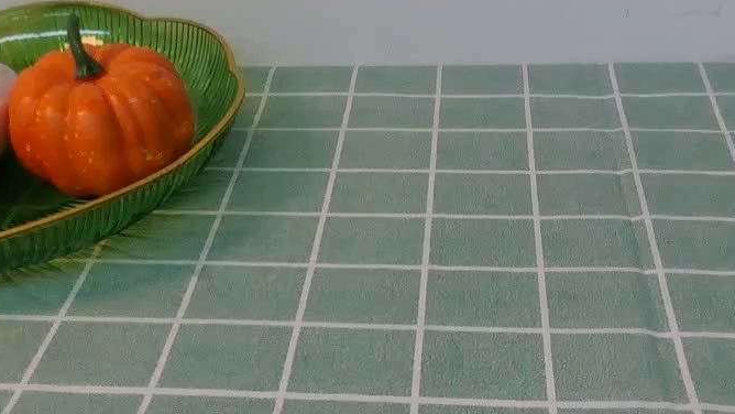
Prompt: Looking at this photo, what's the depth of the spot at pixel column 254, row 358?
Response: Roughly 0.389m.

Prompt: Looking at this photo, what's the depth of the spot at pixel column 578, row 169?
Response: Roughly 0.499m.

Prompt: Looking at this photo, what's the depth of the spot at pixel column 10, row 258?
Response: Roughly 0.425m.

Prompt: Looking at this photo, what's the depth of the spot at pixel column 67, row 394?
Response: Roughly 0.377m.

